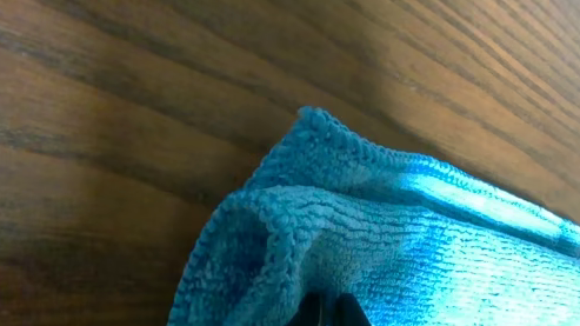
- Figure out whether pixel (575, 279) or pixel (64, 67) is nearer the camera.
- pixel (64, 67)
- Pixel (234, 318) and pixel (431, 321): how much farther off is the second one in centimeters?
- About 3.2 cm further away.
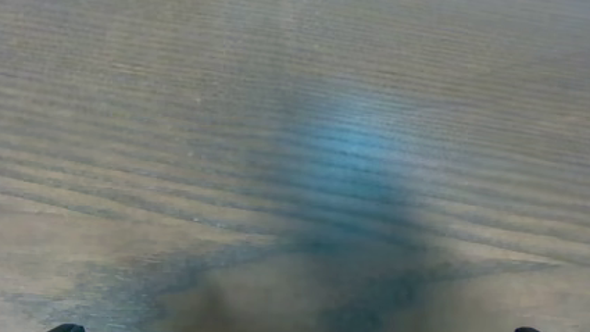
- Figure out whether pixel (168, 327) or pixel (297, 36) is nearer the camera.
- pixel (168, 327)
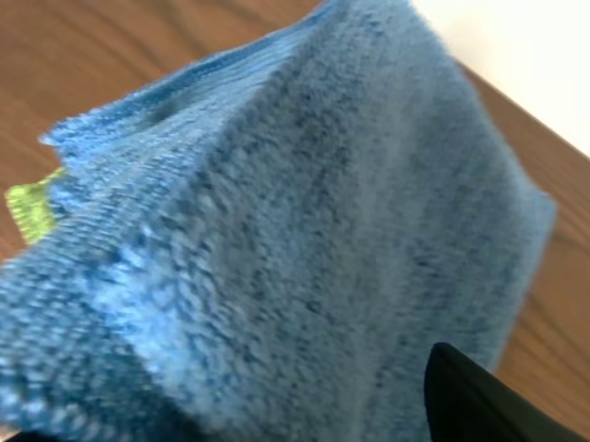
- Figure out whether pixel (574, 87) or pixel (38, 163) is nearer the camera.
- pixel (38, 163)
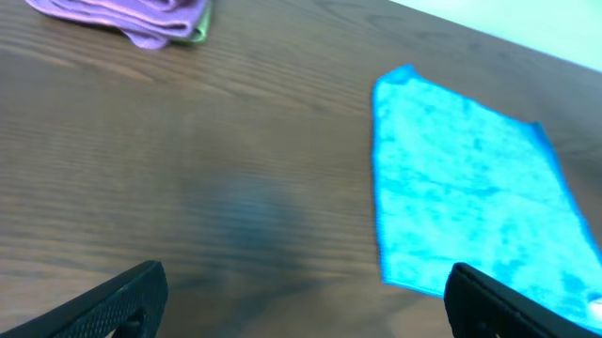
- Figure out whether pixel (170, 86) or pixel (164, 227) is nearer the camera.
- pixel (164, 227)
